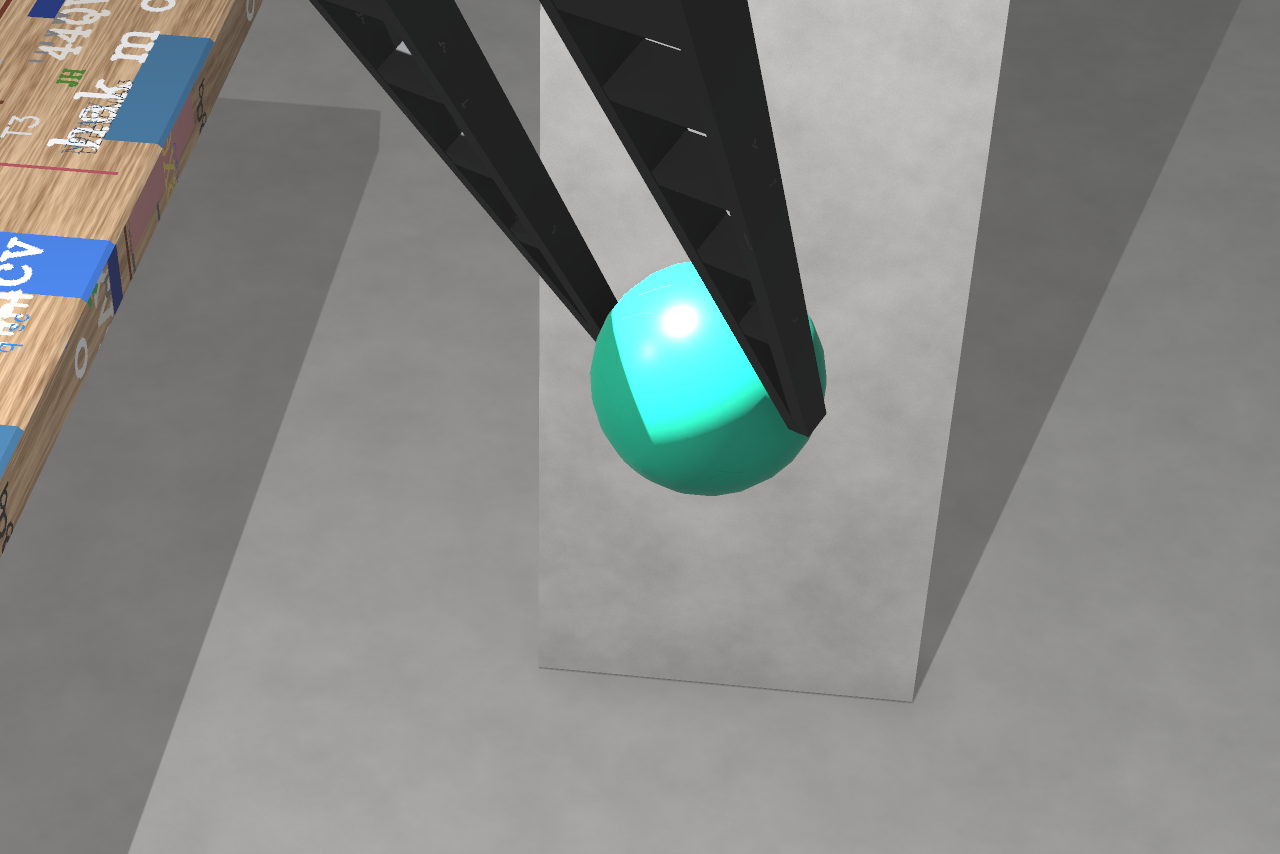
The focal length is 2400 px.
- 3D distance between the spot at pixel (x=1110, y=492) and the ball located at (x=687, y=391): 1.44 metres
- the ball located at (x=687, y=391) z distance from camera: 0.39 metres
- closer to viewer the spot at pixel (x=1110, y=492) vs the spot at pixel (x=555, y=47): the spot at pixel (x=555, y=47)
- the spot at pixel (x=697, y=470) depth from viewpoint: 0.39 metres
